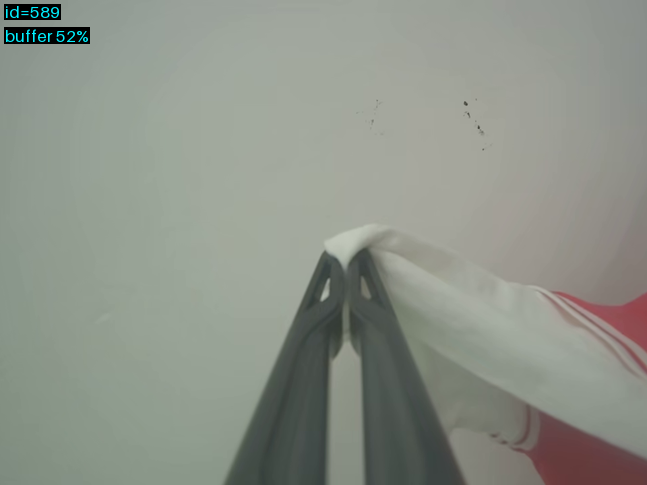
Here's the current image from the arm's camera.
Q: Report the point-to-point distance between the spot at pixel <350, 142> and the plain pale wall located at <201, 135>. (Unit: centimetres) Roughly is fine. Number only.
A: 14
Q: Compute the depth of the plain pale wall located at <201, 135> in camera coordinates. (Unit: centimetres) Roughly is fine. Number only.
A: 31
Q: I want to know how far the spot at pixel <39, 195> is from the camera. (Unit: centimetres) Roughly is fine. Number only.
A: 32
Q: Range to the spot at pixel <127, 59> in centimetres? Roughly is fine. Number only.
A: 31
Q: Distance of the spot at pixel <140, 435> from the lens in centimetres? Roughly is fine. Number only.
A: 33
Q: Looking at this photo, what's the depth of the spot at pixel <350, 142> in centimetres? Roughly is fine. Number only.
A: 32
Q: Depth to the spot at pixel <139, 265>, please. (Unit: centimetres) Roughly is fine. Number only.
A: 31
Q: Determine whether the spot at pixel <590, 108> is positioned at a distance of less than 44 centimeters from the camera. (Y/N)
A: Y
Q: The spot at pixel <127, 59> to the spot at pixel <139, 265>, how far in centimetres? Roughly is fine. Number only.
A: 19
